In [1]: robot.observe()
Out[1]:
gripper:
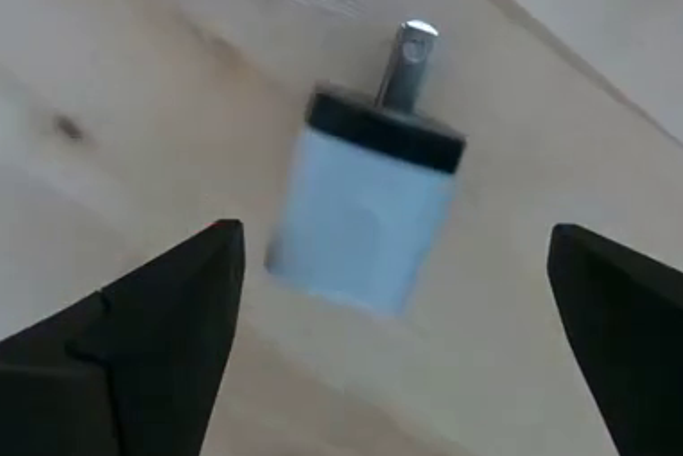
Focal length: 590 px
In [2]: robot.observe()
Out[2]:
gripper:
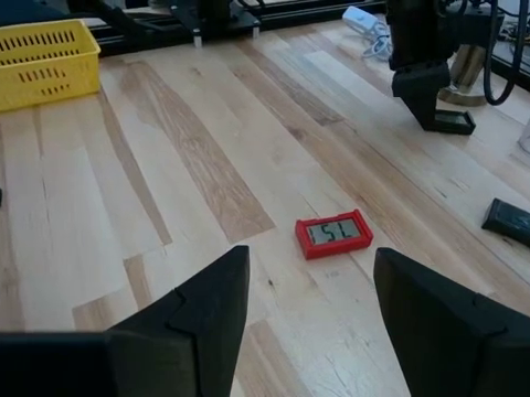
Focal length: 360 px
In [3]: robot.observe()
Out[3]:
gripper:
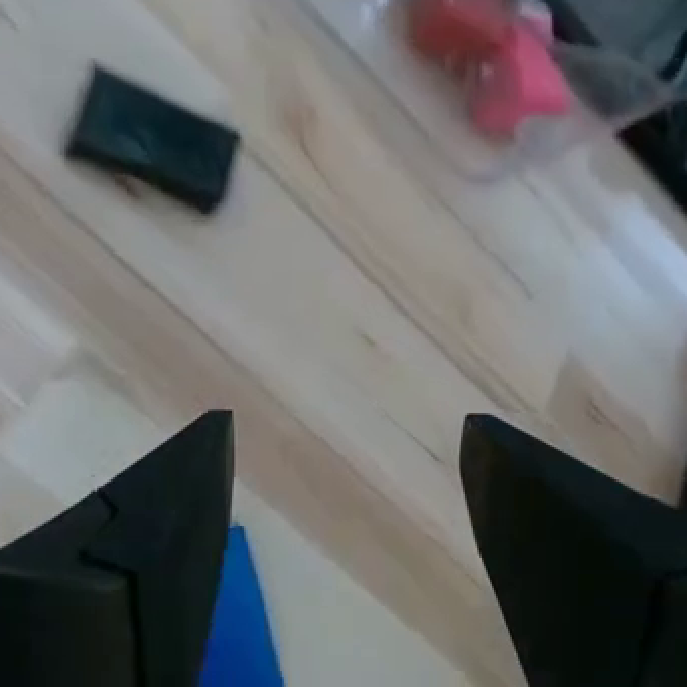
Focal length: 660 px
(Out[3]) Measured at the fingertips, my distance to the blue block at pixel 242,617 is 126 millimetres.
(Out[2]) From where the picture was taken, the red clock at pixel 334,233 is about 315 millimetres away.
